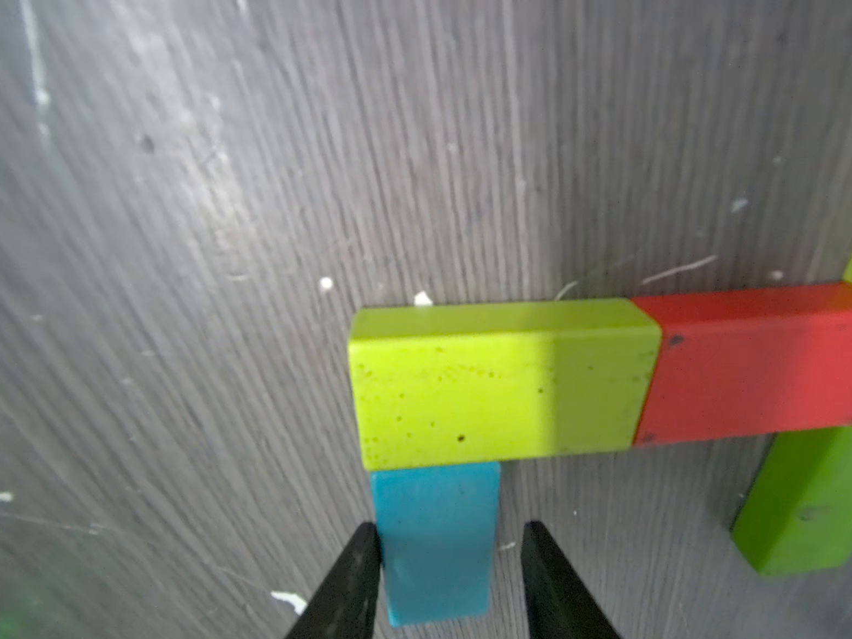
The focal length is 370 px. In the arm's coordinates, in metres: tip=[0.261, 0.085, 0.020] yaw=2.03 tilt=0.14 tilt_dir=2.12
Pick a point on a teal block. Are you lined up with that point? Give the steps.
Teal block: at (435, 544)
Going straight down, the gripper lands at: (459, 539)
Error right in the image: about -0.008 m
Error up in the image: about 0.005 m
Image right, in the arm's axes = (cos(yaw), sin(yaw)) = (cos(2.03), sin(2.03)) = (-0.443, 0.896)
Image up, in the arm's axes = (-sin(yaw), cos(yaw)) = (-0.896, -0.443)
Move = error right * image right + error up * image up = -0.008 * (-0.443, 0.896) + 0.005 * (-0.896, -0.443) = (-0.001, -0.009) m
Target = tip + move = (0.261, 0.085) + (-0.001, -0.009) = (0.260, 0.076) m
Distance to move = sqrt((-0.001)^2 + (-0.009)^2) = 0.009 m
Lined up (within 0.02 m)? 0.009 < 0.02, so yes
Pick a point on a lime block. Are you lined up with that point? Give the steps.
Lime block: at (497, 380)
Going straight down, the gripper lands at: (459, 539)
Error right in the image: about 0.005 m
Error up in the image: about 0.049 m
Image right, in the arm's axes = (cos(yaw), sin(yaw)) = (cos(2.03), sin(2.03)) = (-0.443, 0.896)
Image up, in the arm's axes = (-sin(yaw), cos(yaw)) = (-0.896, -0.443)
Move = error right * image right + error up * image up = 0.005 * (-0.443, 0.896) + 0.049 * (-0.896, -0.443) = (-0.046, -0.017) m
Target = tip + move = (0.261, 0.085) + (-0.046, -0.017) = (0.215, 0.068) m
Distance to move = sqrt((-0.046)^2 + (-0.017)^2) = 0.049 m
Lined up (within 0.02 m)? 0.049 >= 0.02, so no
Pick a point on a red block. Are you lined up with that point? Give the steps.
Red block: at (803, 363)
Going straight down, the gripper lands at: (459, 539)
Error right in the image: about 0.070 m
Error up in the image: about 0.048 m
Image right, in the arm's axes = (cos(yaw), sin(yaw)) = (cos(2.03), sin(2.03)) = (-0.443, 0.896)
Image up, in the arm's axes = (-sin(yaw), cos(yaw)) = (-0.896, -0.443)
Move = error right * image right + error up * image up = 0.070 * (-0.443, 0.896) + 0.048 * (-0.896, -0.443) = (-0.074, 0.041) m
Target = tip + move = (0.261, 0.085) + (-0.074, 0.041) = (0.187, 0.126) m
Distance to move = sqrt((-0.074)^2 + 0.041^2) = 0.085 m
Lined up (within 0.02 m)? 0.085 >= 0.02, so no
